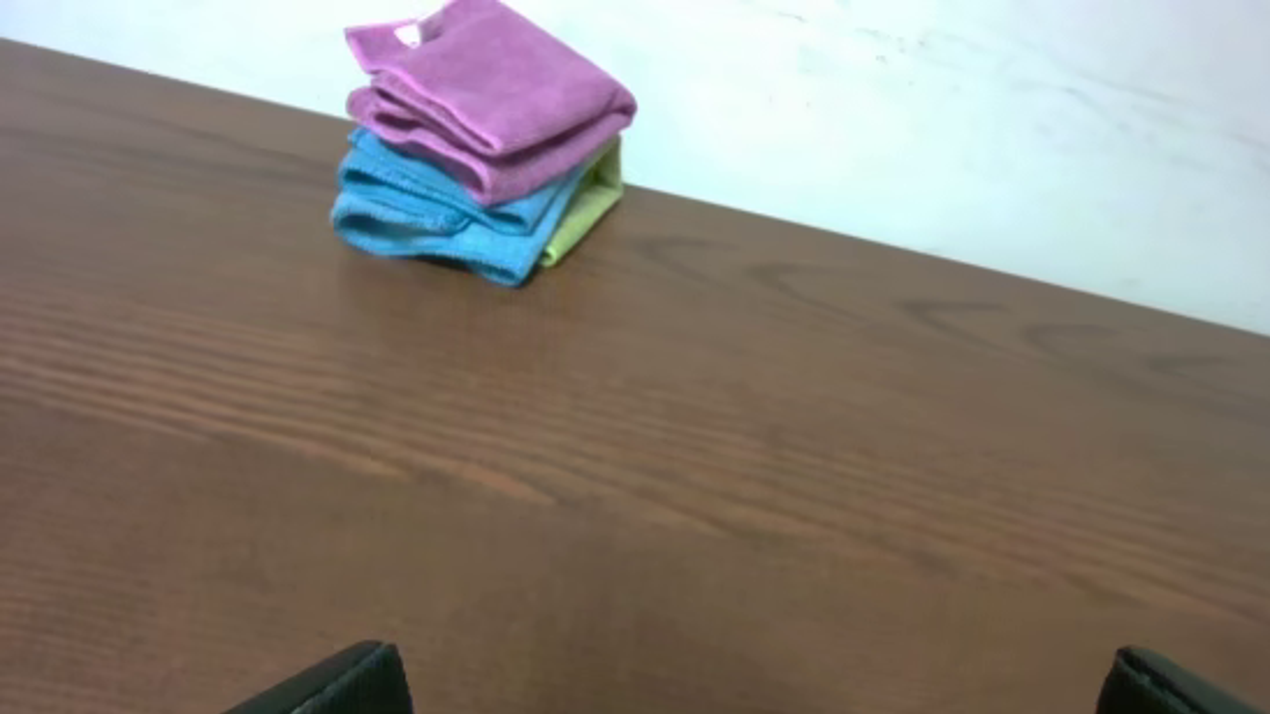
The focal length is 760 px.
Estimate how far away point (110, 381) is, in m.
0.315
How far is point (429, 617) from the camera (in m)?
0.265
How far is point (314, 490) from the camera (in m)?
0.296
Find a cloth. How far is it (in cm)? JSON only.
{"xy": [404, 216], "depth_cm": 41.9}
